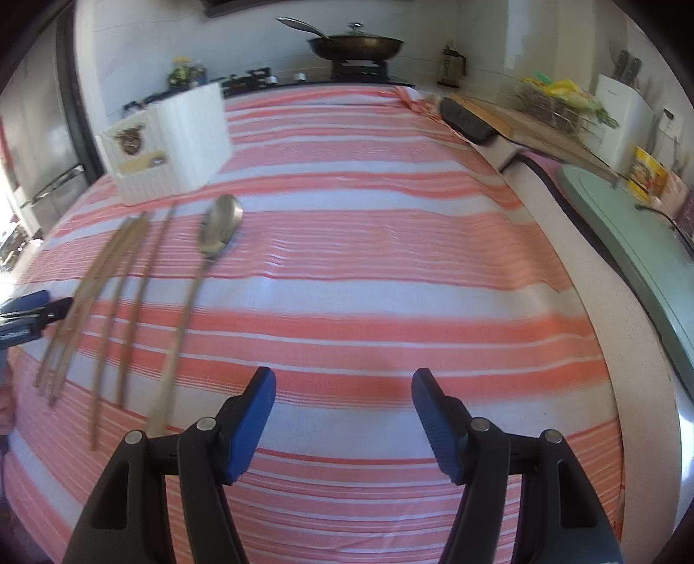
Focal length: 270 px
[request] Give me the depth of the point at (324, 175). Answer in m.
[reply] approximately 0.265 m
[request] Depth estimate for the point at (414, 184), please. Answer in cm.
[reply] approximately 24.9 cm
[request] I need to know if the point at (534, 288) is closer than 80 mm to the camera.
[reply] no
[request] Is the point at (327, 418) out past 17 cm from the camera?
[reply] no
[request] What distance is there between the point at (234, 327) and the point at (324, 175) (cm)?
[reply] approximately 19.4 cm
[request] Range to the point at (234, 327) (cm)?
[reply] approximately 15.3 cm
